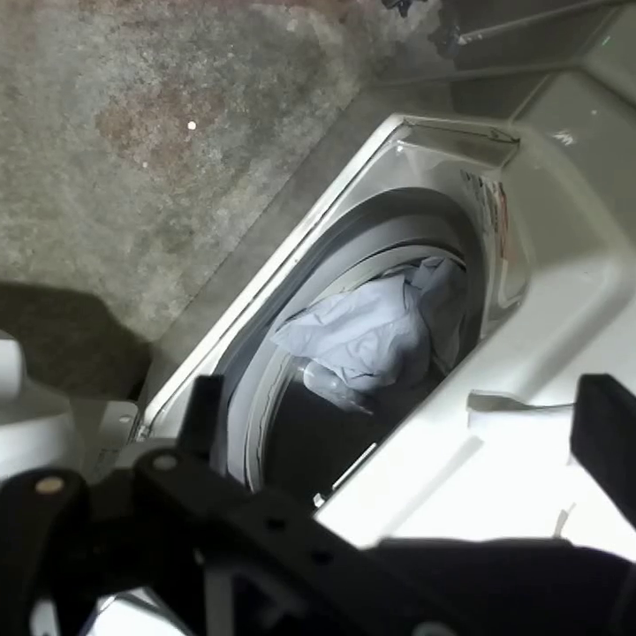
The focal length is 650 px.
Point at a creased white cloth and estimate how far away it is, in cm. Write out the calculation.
Position in the image: (380, 328)
Endpoints: (360, 286), (399, 383)
Apparent size = √((399 - 360)² + (383 - 286)²) = 105 px
True size ≈ 16.3 cm
Depth = focal length · true size / apparent size = 650 · 16.3 / 105 = 100.9 cm
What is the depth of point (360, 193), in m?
0.88
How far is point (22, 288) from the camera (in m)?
1.30
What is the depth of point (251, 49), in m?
1.17
